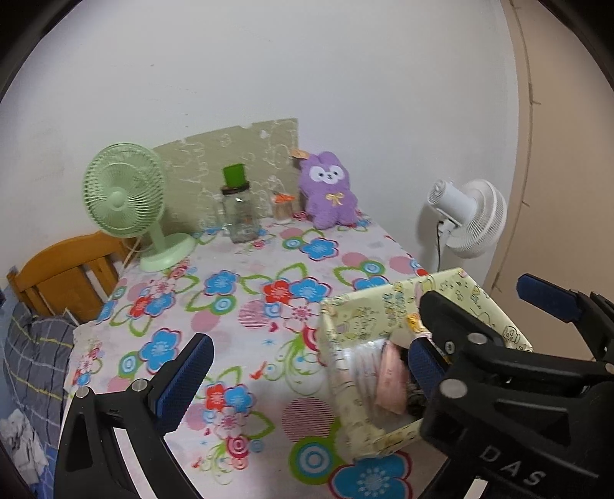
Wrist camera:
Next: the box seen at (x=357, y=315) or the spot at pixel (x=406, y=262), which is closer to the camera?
the box seen at (x=357, y=315)

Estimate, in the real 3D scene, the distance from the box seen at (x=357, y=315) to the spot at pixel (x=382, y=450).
153 millimetres

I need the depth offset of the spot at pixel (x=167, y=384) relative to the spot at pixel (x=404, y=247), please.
-815 millimetres

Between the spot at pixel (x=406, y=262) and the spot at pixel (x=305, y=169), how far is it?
350 millimetres

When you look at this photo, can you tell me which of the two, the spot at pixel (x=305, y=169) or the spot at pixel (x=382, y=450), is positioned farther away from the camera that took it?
the spot at pixel (x=305, y=169)

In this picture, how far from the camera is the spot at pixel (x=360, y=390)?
223 millimetres

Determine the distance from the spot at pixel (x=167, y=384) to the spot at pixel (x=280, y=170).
640 millimetres

